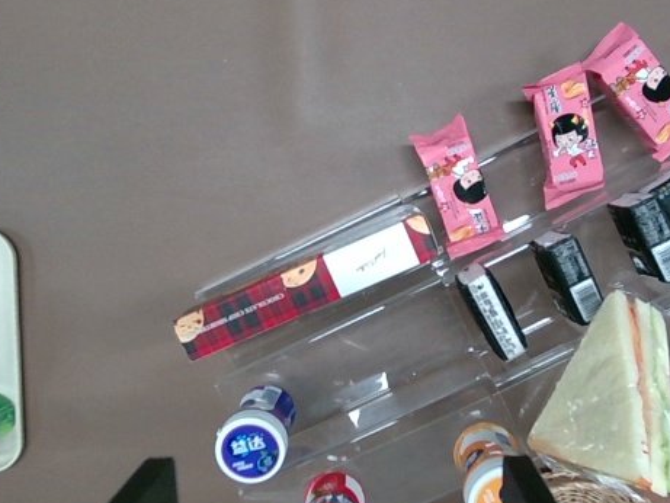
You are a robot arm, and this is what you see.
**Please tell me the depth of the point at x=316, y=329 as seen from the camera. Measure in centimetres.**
58.3 cm

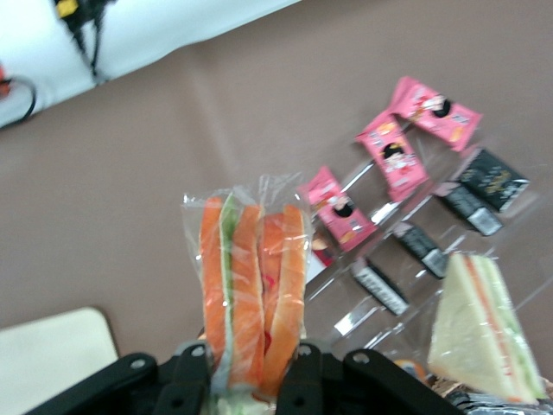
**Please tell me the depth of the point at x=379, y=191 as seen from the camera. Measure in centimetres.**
53.8 cm

